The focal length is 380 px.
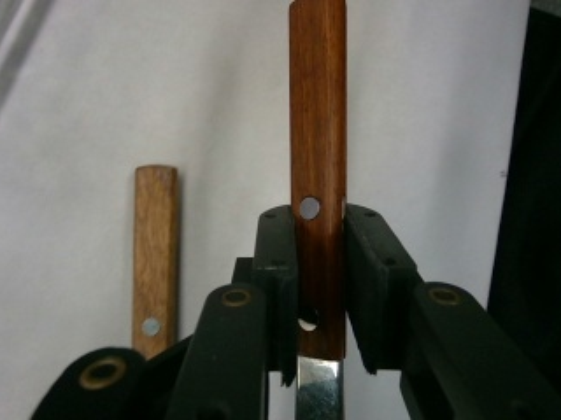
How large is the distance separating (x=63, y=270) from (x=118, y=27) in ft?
0.349

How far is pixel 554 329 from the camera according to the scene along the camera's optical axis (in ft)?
0.651

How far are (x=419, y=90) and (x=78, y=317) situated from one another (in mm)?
176

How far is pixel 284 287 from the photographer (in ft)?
0.226

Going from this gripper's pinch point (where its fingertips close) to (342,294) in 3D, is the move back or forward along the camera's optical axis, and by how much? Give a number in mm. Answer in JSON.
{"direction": "back", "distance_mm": 26}

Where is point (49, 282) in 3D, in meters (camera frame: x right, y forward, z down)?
(-0.087, 0.144, 0.028)

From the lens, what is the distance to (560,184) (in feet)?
0.740

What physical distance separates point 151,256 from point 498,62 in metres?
0.188

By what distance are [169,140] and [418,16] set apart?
136mm

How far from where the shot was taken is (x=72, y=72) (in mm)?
161

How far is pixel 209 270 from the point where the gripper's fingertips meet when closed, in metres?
0.057

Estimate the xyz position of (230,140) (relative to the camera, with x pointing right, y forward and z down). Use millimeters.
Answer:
(-21, 163, -30)

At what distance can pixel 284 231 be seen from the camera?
0.276 ft

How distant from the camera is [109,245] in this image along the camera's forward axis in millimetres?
149

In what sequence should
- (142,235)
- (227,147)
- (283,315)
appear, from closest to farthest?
(283,315) → (142,235) → (227,147)

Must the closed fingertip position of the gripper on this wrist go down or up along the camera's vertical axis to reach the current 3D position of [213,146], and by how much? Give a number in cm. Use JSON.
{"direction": "up", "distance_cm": 3.5}

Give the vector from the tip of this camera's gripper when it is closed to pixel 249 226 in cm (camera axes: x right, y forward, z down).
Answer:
(-2.4, 4.4, -0.1)

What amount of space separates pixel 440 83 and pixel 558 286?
0.419ft

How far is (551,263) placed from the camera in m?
0.208

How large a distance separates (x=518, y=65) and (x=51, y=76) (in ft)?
0.718

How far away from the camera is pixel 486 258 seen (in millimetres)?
167

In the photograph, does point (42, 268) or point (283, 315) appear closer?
point (283, 315)

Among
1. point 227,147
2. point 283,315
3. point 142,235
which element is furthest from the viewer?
point 227,147

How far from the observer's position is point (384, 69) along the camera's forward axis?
180 millimetres

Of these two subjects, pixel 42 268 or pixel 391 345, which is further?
pixel 42 268

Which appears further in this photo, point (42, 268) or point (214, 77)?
point (214, 77)

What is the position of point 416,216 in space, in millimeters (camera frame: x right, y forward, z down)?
(60, 167, 3)
